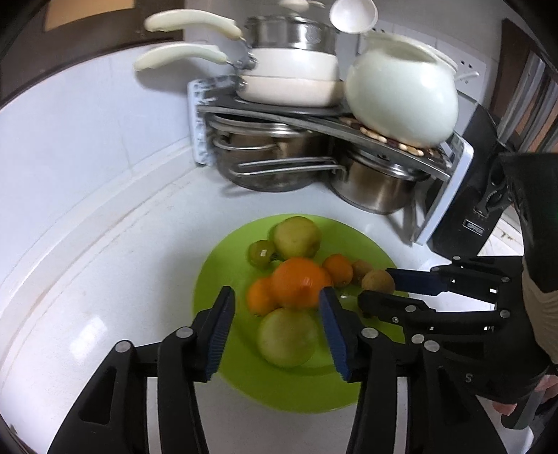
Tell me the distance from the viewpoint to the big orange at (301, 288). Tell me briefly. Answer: The big orange at (301, 288) sits about 17.0 cm away.
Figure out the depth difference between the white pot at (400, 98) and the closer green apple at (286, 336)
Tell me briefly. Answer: I'd say 3.0 cm.
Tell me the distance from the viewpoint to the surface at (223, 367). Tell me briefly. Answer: I'd estimate 14.3 cm.
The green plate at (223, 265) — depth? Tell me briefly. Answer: Maybe 22.0 cm.
